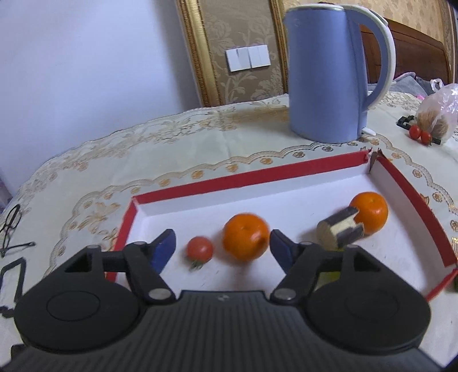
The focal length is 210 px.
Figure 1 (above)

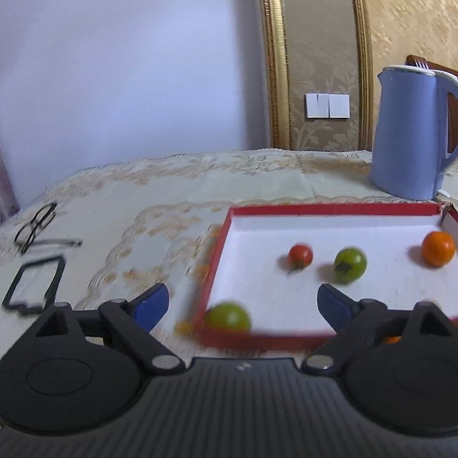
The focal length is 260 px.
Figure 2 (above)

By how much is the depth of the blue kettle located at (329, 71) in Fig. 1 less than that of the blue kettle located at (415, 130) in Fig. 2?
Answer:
85 mm
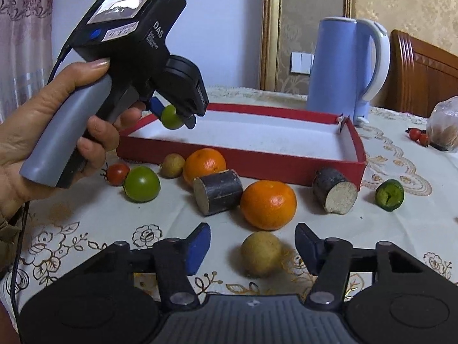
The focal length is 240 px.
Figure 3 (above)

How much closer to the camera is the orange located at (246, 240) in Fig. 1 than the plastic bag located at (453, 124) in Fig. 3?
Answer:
174 mm
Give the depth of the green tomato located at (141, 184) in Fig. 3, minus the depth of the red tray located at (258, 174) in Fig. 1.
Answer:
-38 mm
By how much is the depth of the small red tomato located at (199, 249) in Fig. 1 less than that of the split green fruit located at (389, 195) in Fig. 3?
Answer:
31 mm
